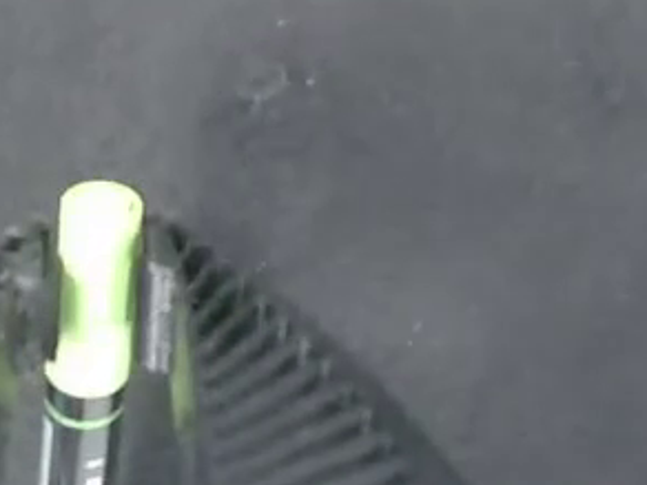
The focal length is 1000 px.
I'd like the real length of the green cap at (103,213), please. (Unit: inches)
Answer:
Roughly 1.1 in at its longest.
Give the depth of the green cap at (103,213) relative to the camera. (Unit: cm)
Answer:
Looks like 12.5 cm.
